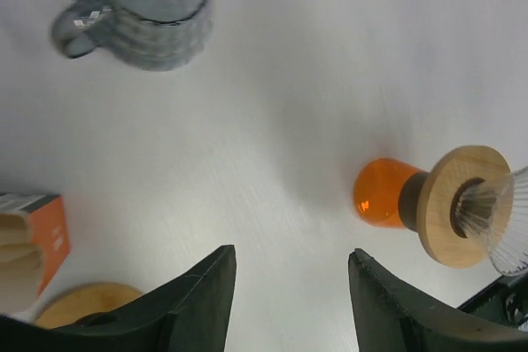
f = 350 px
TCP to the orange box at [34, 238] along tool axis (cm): 5
